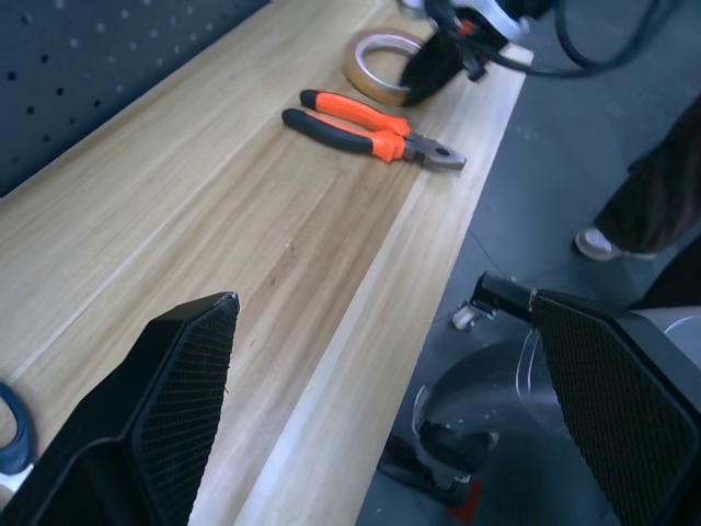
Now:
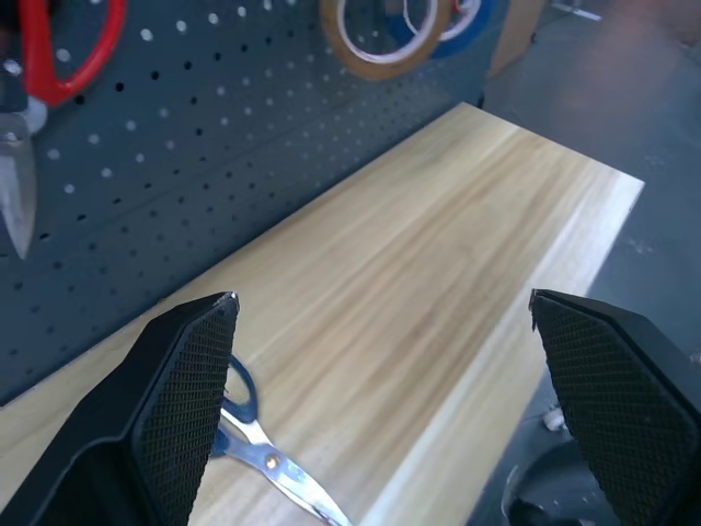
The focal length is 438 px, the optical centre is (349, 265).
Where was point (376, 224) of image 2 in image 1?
[211, 135]
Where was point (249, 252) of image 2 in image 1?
[16, 198]
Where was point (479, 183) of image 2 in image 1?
[346, 69]
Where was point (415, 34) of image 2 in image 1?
out of view
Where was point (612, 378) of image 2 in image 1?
on the gripper
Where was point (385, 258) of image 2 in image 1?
[225, 181]
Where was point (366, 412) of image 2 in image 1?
hidden
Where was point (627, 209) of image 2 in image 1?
[518, 89]
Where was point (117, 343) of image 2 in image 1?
out of view
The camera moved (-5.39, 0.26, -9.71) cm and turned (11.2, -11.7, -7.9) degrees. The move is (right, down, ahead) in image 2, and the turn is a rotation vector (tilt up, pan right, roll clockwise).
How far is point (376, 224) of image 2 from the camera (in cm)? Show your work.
Same point in image 1: (211, 135)
Lens distortion: small
With the camera's turn undone = (211, 135) rotated by (-11.2, 11.7, 7.9) degrees = (320, 217)
Shift in x = 320 - 376 = -56 px
Pixels from centre = 320 - 349 = -29 px
Depth = (focal length * move right - pixels from centre * move ahead) / shift = (438 * (-5.39) - (-29) * (-9.71)) / (-56) = (-2360.82 - 281.59) / (-56) = -2642.41 / (-56) = 47.2 cm
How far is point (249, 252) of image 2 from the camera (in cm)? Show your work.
Same point in image 1: (16, 198)
Lens distortion: small
With the camera's turn undone = (16, 198) rotated by (-11.2, 11.7, 7.9) degrees = (149, 253)
Shift in x = 149 - 249 = -100 px
Pixels from centre = 149 - 349 = -200 px
Depth = (focal length * move right - pixels from centre * move ahead) / shift = (438 * (-5.39) - (-200) * (-9.71)) / (-100) = (-2360.82 - 1942) / (-100) = -4302.82 / (-100) = 43.0 cm
